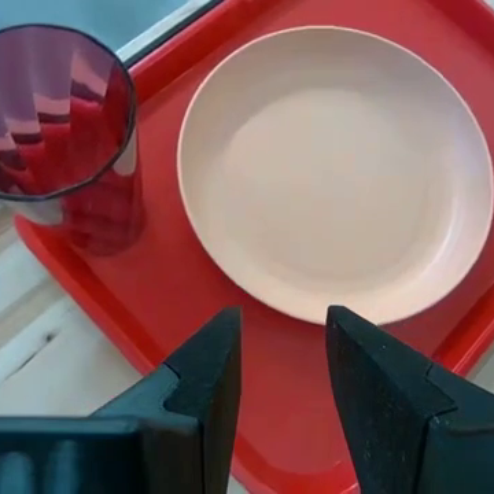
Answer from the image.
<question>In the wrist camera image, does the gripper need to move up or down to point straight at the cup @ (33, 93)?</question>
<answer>up</answer>
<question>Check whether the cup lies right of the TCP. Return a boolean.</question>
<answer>false</answer>
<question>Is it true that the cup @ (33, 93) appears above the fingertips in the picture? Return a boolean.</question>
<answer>true</answer>
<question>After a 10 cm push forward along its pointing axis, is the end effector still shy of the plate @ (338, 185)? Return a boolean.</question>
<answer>true</answer>
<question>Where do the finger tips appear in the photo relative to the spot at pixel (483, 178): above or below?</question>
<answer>below</answer>
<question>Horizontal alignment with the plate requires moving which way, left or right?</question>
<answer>right</answer>
